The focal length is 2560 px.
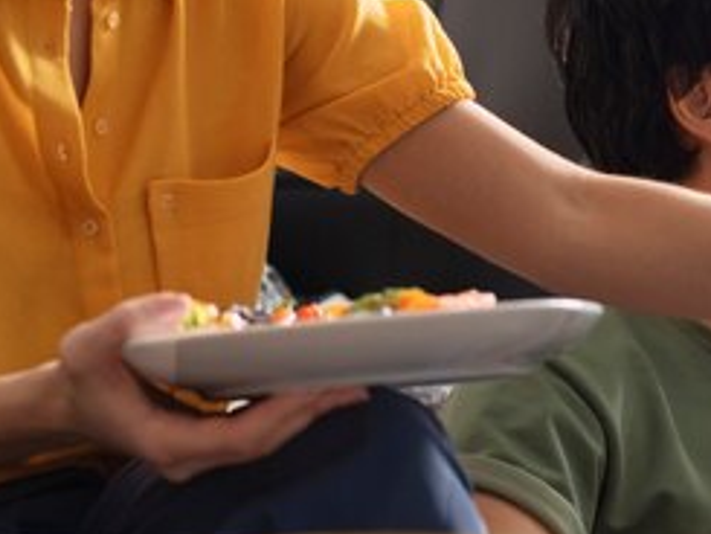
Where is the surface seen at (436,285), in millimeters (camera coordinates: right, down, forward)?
(91, 21, 2880)

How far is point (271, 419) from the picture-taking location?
143 cm

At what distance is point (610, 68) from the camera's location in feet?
7.85

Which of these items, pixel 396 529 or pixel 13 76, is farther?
pixel 13 76

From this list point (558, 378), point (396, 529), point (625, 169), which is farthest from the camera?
point (625, 169)

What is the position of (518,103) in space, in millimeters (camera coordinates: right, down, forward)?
(199, -202, 3148)

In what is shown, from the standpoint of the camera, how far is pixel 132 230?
5.92 ft

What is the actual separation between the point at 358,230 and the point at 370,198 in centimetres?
4

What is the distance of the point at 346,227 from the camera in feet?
9.59

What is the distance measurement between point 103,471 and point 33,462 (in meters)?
0.05

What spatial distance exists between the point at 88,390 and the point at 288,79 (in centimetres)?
56

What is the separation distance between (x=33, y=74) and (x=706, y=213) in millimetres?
474

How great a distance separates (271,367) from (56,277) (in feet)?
1.46

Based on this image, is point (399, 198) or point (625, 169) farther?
point (625, 169)

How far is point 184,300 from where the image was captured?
4.73ft

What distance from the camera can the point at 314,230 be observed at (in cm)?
294

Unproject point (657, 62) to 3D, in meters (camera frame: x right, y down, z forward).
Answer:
(0.28, -0.19, 2.34)

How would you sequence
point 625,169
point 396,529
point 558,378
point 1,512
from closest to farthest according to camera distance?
point 396,529 → point 1,512 → point 558,378 → point 625,169

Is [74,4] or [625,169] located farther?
[625,169]

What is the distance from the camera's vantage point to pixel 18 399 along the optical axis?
4.96 ft

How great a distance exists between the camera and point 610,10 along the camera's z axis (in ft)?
7.93

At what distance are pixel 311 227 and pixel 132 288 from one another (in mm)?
1135

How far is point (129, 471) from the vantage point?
5.25 ft
